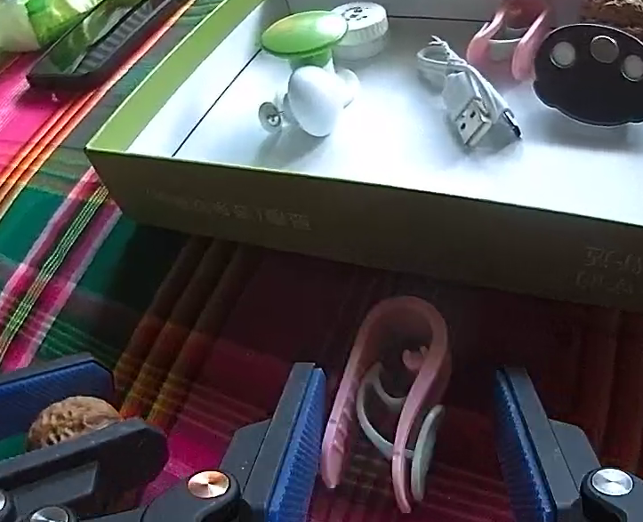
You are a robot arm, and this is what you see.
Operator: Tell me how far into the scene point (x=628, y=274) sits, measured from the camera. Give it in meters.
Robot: I'd say 0.116 meters.
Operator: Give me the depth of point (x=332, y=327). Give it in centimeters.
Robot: I'd say 15.3 centimeters.
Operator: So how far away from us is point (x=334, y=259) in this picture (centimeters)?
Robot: Around 15.9 centimeters.
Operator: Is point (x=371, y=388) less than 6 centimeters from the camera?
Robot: No
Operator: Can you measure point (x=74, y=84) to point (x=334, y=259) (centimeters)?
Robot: 20.9 centimeters
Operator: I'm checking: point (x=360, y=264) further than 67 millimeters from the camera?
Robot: Yes
